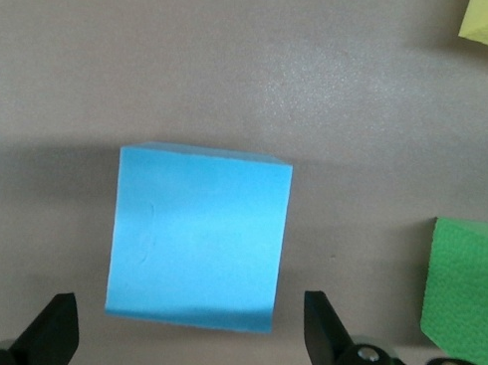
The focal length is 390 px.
From what the wrist cam shows, up or down to be dead-on the block seen at (199, 218)? Tell me briefly. Shift up.
What's the z-distance of the small matte green foam cube seen at (478, 296) from the camera? Tell me briefly. The camera is 161 mm from the small matte green foam cube seen at (478, 296).
which way to nudge the arm for the small matte green foam cube seen at (478, 296), left or right
Tell me briefly. Right, I think.
Determine the left-right offset of the block seen at (199, 218) from the fingertips. Tell me briefly. Probably 5 mm to the right.
